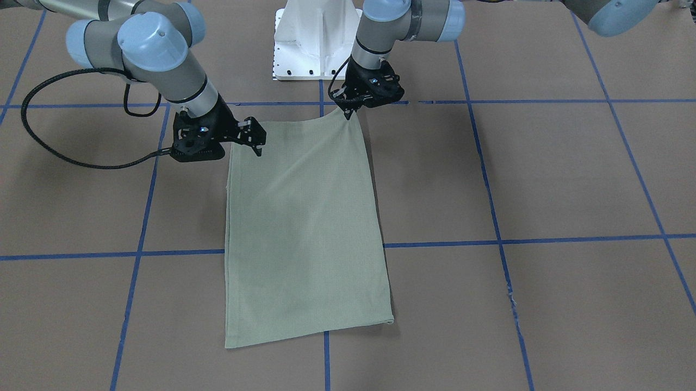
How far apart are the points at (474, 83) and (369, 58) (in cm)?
46.1
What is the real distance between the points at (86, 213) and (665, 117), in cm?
149.3
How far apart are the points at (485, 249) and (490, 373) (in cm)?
25.7
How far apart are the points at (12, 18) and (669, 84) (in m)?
1.893
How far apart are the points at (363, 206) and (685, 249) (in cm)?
76.1
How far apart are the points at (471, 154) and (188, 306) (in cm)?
74.8
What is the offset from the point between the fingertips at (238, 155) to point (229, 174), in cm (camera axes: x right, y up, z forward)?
-5.4, -3.1, 11.3
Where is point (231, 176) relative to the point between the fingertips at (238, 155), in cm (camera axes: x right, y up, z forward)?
-5.2, -3.6, 11.7
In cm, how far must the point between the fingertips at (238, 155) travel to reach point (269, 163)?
14.1
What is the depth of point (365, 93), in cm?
83.6
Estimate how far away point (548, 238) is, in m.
0.870
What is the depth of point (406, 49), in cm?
108.9
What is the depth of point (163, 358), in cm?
72.7
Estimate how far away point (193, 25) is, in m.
0.661
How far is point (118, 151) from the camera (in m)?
0.917
